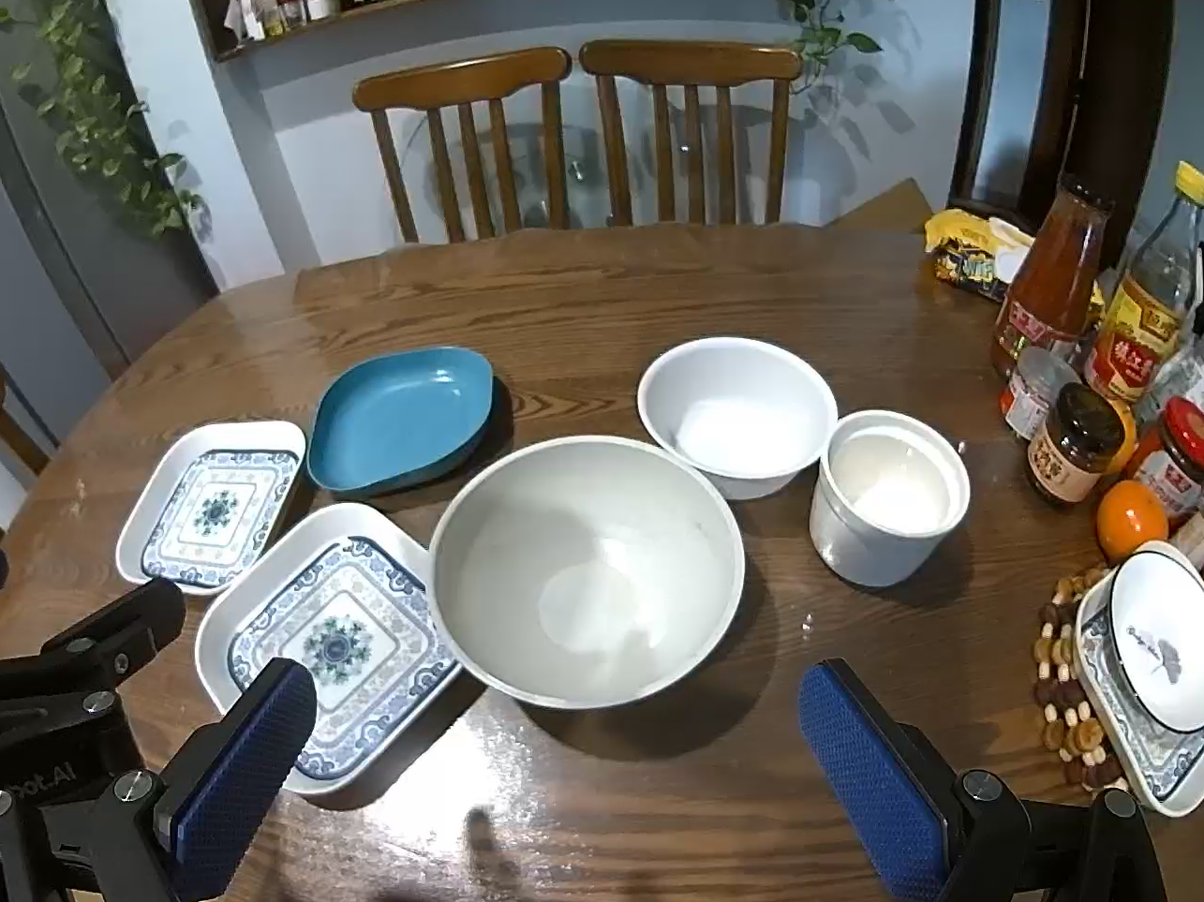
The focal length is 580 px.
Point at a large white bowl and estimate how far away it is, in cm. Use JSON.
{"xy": [588, 570], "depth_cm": 29.3}
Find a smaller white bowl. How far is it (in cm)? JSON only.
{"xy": [738, 417], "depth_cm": 34.6}
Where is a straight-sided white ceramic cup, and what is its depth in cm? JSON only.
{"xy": [892, 506], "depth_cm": 26.6}
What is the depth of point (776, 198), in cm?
99.0
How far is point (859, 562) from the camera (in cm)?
25.6
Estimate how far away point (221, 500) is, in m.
0.366
